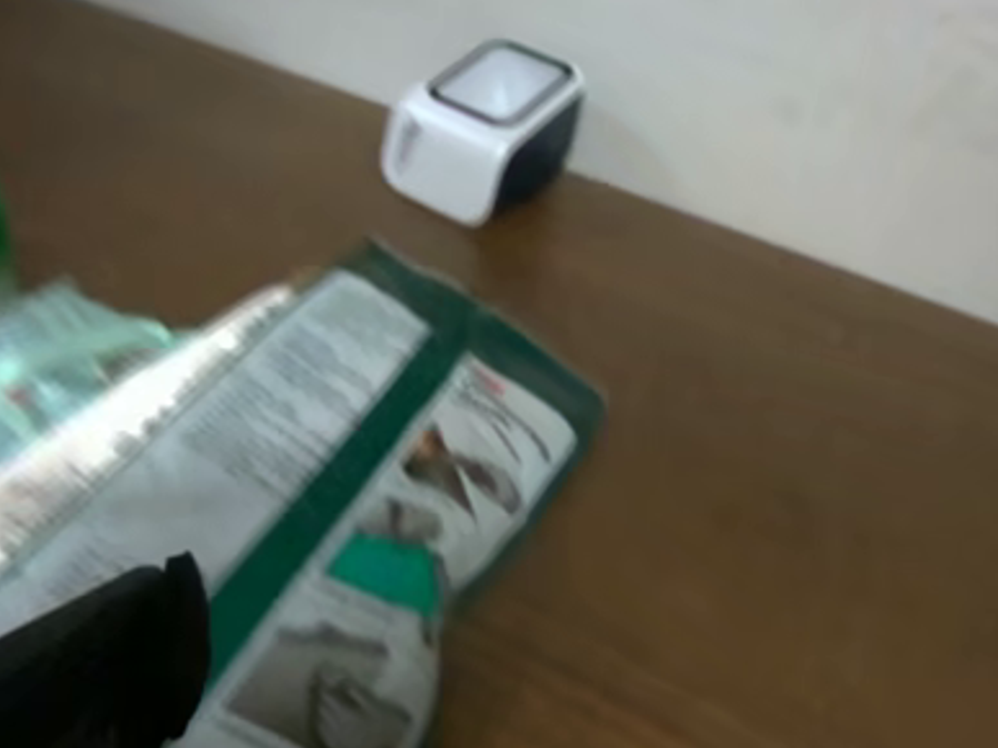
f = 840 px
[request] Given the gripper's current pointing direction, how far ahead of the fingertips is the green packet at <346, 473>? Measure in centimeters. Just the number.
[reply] 17.4
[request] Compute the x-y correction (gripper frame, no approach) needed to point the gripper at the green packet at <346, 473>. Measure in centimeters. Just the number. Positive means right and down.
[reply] [-9.1, 10.3]
